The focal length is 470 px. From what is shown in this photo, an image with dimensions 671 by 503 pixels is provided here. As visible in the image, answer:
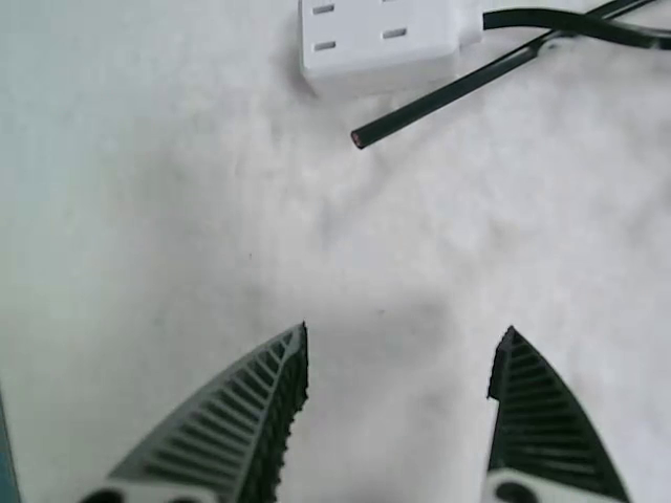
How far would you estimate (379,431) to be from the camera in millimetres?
148

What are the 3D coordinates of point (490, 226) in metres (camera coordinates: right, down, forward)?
(0.047, -0.008, 0.144)

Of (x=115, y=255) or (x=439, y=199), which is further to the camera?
(x=115, y=255)

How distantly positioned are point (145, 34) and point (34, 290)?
0.362 ft

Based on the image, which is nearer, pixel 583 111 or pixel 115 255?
pixel 583 111

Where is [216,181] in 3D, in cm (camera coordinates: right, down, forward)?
(-4.3, -2.5, 17.1)

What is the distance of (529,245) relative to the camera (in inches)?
5.52

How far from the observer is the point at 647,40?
131 mm

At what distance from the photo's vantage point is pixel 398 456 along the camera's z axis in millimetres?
146

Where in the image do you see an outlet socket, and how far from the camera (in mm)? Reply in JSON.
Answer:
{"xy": [382, 37], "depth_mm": 139}

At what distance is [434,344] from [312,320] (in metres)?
0.040

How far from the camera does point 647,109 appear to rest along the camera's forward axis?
0.441 feet

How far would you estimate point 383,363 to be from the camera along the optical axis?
14.9 cm

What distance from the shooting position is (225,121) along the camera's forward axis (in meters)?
0.172

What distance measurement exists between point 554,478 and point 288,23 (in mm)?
157

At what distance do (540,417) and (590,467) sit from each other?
0.041 ft

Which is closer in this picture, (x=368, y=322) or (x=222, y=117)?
(x=368, y=322)

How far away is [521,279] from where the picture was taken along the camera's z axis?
14.0cm
